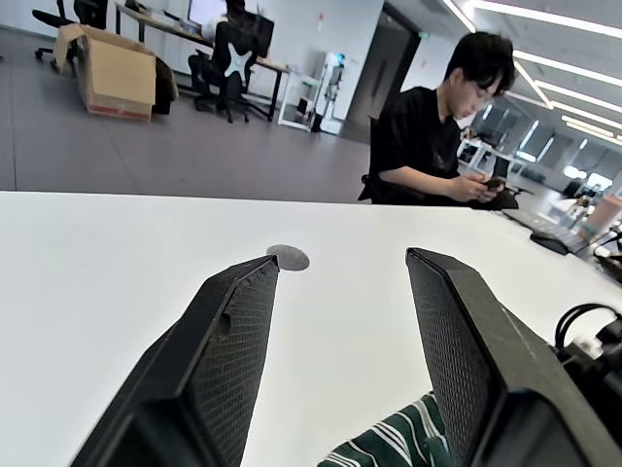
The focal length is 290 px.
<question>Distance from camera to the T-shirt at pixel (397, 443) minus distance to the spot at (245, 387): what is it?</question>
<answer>Approximately 144 millimetres.</answer>
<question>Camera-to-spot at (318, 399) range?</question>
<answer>Approximately 237 millimetres.</answer>
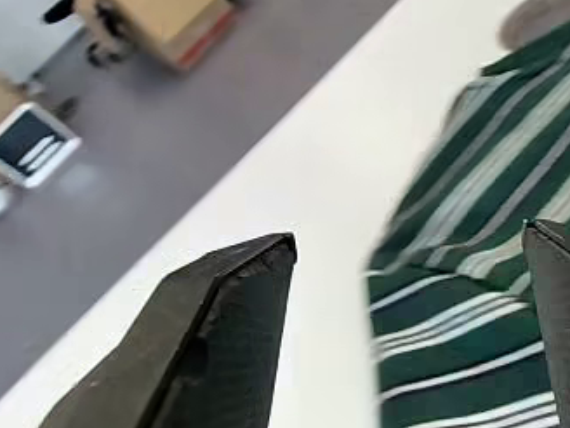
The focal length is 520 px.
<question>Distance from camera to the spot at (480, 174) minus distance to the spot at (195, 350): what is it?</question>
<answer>Approximately 208 millimetres.</answer>
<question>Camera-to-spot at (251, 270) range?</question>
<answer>Approximately 82 millimetres.</answer>
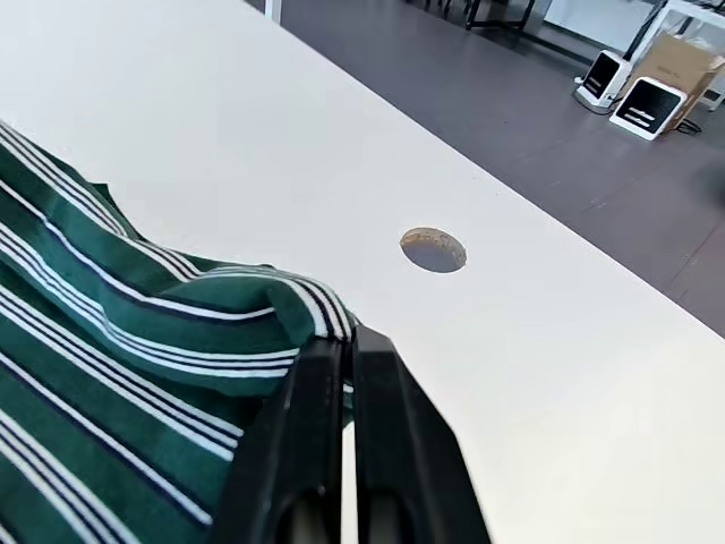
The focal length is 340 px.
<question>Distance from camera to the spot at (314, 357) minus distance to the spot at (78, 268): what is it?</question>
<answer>Approximately -101 millimetres.</answer>
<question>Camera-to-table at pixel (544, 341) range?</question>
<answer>Approximately 228 millimetres.</answer>
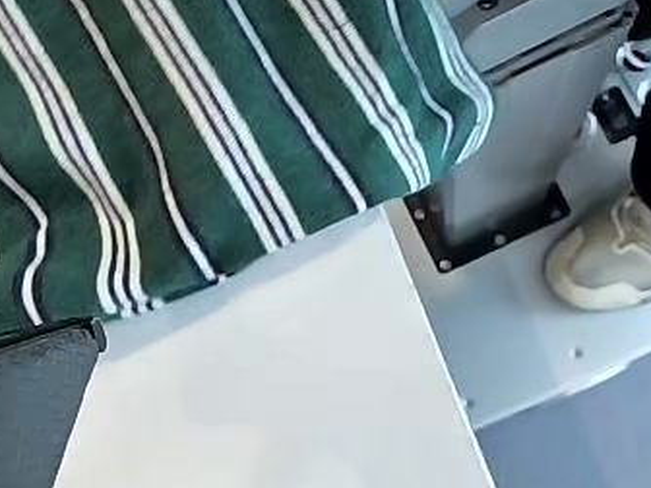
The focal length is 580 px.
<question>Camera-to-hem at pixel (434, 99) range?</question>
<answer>Approximately 159 millimetres.</answer>
